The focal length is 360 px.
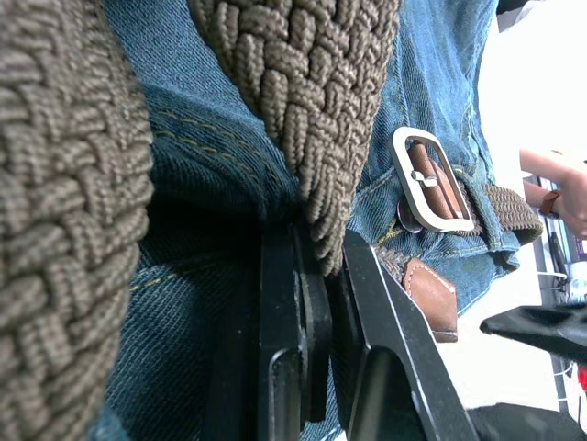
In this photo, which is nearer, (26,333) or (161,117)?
(26,333)

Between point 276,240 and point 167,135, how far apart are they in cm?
3.2

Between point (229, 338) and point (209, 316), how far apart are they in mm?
27

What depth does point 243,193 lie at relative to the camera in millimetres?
81

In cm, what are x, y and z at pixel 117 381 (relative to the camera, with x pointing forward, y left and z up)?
(6.7, 3.3, -3.0)

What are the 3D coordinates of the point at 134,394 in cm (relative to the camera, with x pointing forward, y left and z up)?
(6.8, 3.0, -3.3)

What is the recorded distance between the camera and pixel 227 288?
3.40 inches

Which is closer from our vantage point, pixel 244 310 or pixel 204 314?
pixel 244 310

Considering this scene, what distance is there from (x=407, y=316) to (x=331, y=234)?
0.063 ft

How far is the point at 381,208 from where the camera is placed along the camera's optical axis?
5.09 inches

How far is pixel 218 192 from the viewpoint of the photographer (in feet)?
0.256

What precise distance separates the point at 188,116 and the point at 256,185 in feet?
0.071

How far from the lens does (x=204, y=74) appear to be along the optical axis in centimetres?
9.8

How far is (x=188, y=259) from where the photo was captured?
8.2 centimetres

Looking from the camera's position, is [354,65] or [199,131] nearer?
[354,65]

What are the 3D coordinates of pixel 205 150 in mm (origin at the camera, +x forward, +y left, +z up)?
(79, 19, 15)

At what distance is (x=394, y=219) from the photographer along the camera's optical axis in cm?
13.3

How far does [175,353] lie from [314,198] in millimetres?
45

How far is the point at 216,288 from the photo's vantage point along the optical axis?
8.5 centimetres

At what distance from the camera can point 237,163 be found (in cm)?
8.1

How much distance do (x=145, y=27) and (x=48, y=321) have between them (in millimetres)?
71
